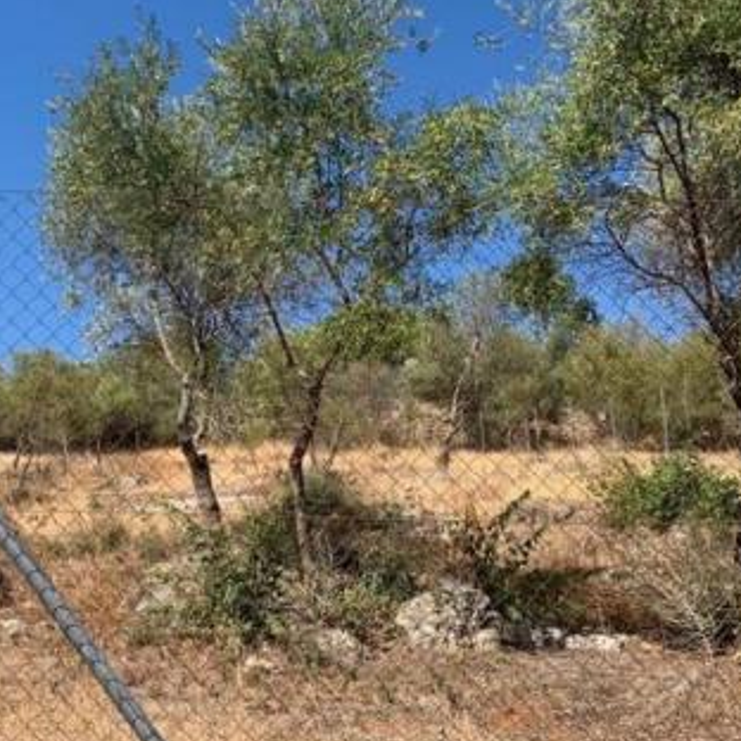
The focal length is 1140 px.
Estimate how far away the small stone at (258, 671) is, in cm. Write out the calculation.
Endpoints: (237, 676), (279, 663)
Real size ≈ 32.3 cm
Size in pixels = sqrt((279 - 237)^2 + (676 - 663)^2) = 44 px
Distance from the camera = focal length * real size / size in pixels = 1140 * 32.3 / 44 = 836.9 cm
